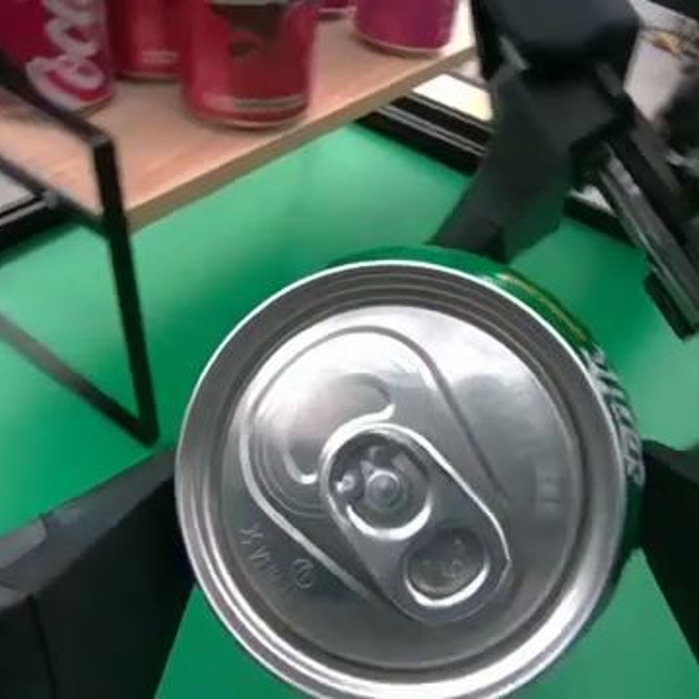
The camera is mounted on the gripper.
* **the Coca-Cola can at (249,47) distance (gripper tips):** 8.9 in
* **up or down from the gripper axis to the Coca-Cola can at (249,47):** up
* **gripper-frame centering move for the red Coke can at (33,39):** left by 5.7 in, up by 3.5 in
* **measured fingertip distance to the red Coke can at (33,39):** 9.9 in
